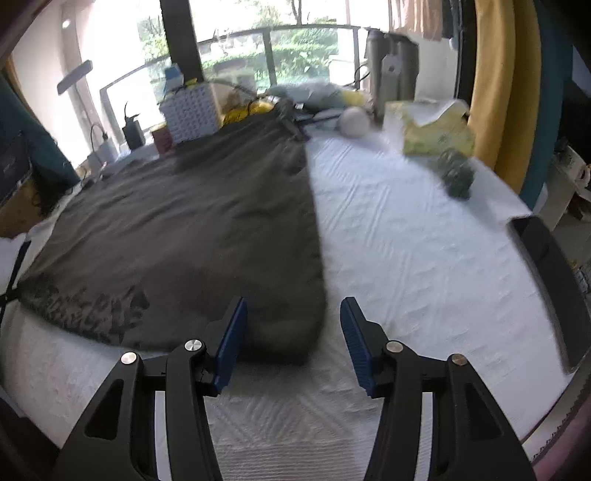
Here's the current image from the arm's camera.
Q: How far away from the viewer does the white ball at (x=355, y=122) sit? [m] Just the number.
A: 0.273
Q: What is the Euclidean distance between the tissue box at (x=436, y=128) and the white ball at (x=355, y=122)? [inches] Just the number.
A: 4.4
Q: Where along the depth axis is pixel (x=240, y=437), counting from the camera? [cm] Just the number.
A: 8.8
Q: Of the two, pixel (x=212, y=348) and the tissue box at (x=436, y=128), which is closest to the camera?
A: pixel (x=212, y=348)
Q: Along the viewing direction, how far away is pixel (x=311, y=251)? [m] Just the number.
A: 0.164
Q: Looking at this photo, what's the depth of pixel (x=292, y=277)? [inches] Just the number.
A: 5.8
